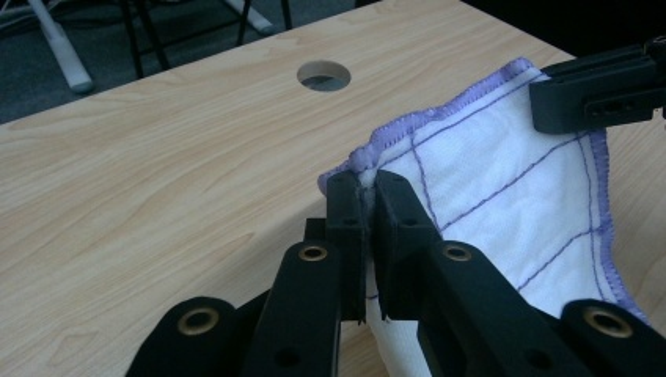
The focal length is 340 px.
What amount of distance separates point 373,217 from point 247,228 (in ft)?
0.43

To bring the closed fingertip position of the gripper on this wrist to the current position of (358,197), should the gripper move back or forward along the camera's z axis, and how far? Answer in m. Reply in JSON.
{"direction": "back", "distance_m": 0.020}

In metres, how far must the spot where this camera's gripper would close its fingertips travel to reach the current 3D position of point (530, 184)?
0.07

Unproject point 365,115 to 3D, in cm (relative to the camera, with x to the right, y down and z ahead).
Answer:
(2.7, -6.1, 28.4)

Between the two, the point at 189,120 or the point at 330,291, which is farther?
the point at 189,120

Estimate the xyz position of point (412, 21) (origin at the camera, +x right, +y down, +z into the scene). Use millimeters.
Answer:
(91, -194, 392)

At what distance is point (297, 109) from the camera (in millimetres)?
283

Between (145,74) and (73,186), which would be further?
(145,74)

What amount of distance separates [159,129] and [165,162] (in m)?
0.04

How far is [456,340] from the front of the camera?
0.06 metres

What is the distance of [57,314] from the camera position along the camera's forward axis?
0.564ft

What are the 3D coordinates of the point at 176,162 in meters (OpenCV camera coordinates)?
(-0.110, -0.019, 0.239)

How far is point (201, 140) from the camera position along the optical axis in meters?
0.25

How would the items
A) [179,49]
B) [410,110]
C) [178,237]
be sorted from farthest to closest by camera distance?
[179,49], [410,110], [178,237]

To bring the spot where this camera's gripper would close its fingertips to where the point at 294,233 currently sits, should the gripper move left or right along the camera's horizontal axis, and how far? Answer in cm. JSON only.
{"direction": "left", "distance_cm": 3.3}

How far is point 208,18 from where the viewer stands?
1.55 meters

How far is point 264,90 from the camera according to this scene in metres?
0.29

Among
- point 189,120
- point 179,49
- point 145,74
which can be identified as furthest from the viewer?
point 179,49

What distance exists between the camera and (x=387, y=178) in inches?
3.81

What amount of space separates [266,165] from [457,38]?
0.27 m

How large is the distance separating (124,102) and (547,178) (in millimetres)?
297

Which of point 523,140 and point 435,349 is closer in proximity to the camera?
point 435,349

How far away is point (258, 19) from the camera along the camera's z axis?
151.8cm

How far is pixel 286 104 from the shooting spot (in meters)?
0.29

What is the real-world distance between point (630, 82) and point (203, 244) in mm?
216

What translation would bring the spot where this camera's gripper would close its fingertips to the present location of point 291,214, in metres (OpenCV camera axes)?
(-0.036, 0.009, 0.105)

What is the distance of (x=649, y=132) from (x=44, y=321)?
45.3 centimetres
